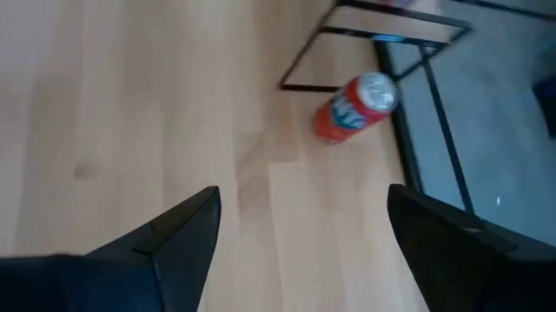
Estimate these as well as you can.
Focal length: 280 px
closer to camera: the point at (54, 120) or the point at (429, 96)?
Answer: the point at (54, 120)
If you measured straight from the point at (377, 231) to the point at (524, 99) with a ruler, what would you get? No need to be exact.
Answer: around 102 inches
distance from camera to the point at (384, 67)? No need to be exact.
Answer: around 21 inches
